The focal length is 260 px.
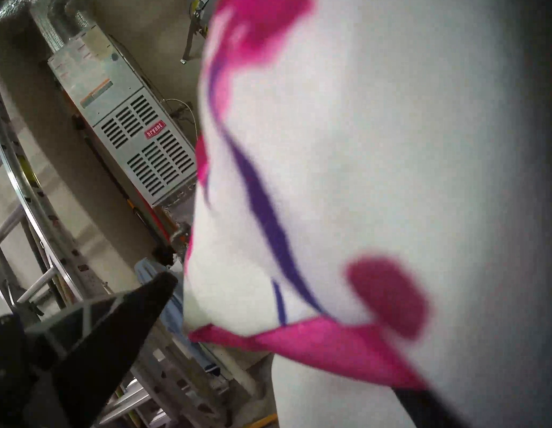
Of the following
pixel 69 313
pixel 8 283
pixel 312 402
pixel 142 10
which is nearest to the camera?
pixel 69 313

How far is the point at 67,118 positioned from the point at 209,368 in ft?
6.05

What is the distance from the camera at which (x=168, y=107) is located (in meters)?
1.28

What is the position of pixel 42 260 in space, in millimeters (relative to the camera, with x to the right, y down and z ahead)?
(-1158, 231, 1083)

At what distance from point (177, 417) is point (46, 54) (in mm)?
2628

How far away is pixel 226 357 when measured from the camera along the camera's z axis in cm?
112.0

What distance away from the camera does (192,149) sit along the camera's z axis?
1246 millimetres

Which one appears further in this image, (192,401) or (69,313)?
(192,401)

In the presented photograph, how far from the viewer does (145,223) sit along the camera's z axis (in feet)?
5.41

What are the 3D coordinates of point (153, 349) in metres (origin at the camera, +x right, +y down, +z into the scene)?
(-0.519, 0.583, 1.024)

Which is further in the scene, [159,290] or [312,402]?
[312,402]

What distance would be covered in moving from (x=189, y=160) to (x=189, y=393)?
1080 mm

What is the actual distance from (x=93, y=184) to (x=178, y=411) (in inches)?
50.65

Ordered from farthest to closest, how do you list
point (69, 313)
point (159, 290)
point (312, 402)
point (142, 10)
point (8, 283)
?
point (142, 10) > point (8, 283) > point (312, 402) > point (159, 290) > point (69, 313)

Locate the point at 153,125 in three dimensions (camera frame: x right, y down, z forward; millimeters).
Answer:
(-592, -438, 1203)

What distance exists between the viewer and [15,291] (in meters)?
0.85

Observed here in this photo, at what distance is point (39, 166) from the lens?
108.8cm

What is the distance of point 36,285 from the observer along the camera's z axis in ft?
2.76

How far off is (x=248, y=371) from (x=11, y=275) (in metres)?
1.29

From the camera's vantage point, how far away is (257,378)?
128.9 centimetres

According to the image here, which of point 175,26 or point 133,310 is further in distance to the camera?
point 175,26

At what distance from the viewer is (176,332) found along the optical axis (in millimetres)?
986

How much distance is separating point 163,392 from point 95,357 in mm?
1100
